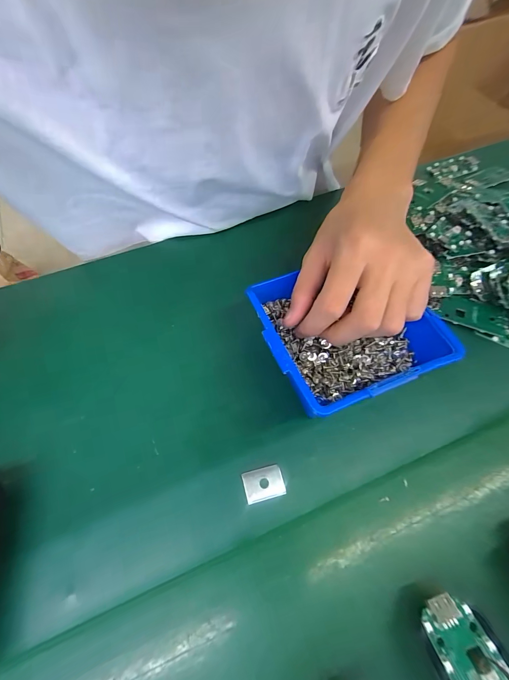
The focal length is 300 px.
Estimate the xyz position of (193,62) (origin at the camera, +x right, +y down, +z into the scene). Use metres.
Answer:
(-0.033, -0.149, 0.163)

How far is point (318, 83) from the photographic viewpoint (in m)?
0.196

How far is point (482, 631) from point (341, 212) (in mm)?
268

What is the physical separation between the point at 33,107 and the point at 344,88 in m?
0.198

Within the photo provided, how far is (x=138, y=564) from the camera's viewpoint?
7.70 inches

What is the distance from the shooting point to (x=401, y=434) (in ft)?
0.767

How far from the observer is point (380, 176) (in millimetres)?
256

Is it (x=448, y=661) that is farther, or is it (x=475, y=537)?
(x=475, y=537)

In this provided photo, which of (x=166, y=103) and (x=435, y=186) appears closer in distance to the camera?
(x=166, y=103)

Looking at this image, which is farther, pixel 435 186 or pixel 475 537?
pixel 435 186

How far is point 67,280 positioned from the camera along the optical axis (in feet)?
1.091

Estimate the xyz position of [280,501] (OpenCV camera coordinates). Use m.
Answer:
(0.017, 0.113, 0.212)

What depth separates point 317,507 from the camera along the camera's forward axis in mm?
215

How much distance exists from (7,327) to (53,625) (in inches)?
10.17

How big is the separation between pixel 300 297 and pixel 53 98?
19.1 centimetres

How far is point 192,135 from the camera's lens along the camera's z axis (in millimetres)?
204

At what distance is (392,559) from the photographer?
0.669 ft

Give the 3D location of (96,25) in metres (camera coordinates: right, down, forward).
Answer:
(-0.076, -0.149, 0.142)

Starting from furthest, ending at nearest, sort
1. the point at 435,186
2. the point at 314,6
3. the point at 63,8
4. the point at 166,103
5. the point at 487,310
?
the point at 435,186
the point at 487,310
the point at 166,103
the point at 314,6
the point at 63,8

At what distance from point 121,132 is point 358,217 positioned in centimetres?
16.5

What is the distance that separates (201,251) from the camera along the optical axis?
0.346m

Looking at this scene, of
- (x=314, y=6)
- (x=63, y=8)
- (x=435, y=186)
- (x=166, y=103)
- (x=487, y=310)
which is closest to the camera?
(x=63, y=8)

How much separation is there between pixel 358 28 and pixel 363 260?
13.0 centimetres
